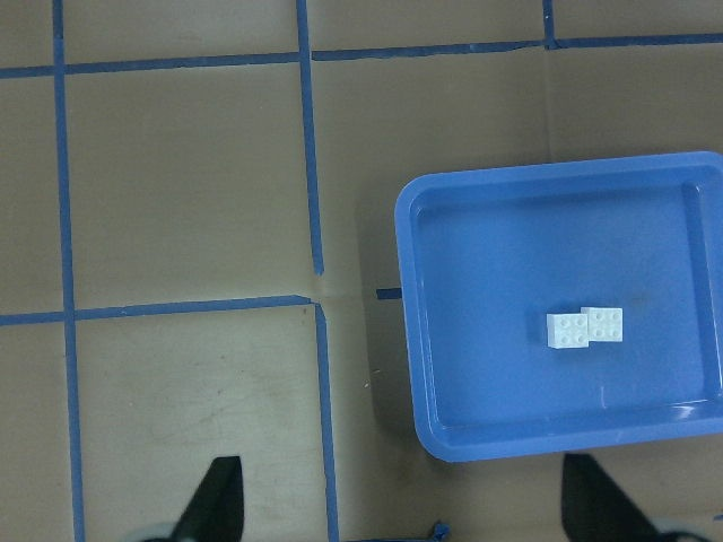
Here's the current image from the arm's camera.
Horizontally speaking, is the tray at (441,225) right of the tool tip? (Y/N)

Y

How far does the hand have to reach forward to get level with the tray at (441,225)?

approx. 363 mm

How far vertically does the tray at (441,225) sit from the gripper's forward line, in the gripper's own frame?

up 64 mm

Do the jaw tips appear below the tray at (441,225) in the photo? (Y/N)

Y

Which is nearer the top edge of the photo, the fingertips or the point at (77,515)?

the fingertips

